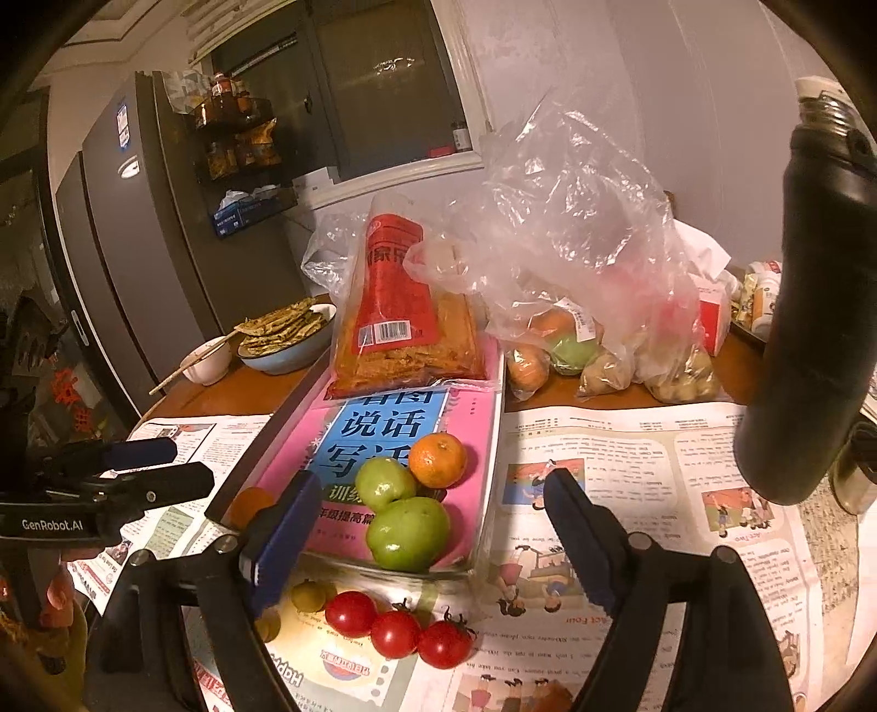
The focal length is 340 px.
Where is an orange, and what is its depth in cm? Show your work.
Position in the image: (437, 458)
Edges: (408, 460), (466, 460)
Apparent span = 466 - 408 = 58 px
Physical span ≈ 4.1 cm
Distance from the camera = focal length * physical span / apparent span = 340 * 4.1 / 58 = 24.0 cm
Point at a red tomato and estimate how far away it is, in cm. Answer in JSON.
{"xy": [445, 643], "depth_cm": 13.7}
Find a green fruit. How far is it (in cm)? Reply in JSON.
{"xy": [406, 535], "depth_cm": 17.7}
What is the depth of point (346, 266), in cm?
49.0
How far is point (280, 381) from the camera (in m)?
0.475
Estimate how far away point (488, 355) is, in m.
0.353
